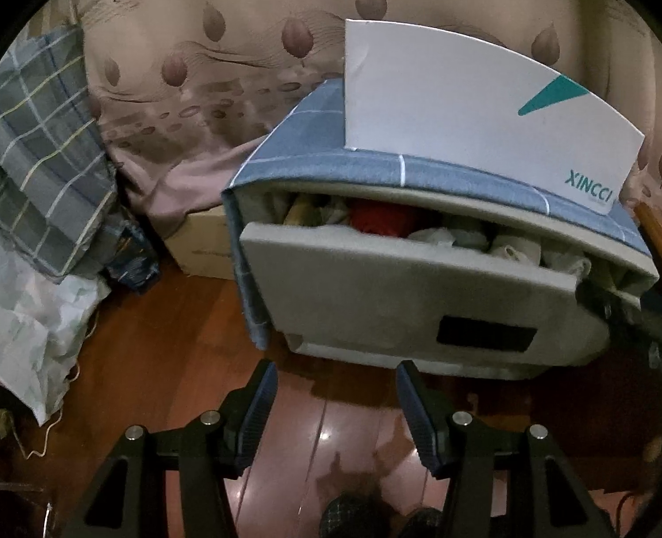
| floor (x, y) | (331, 438) |
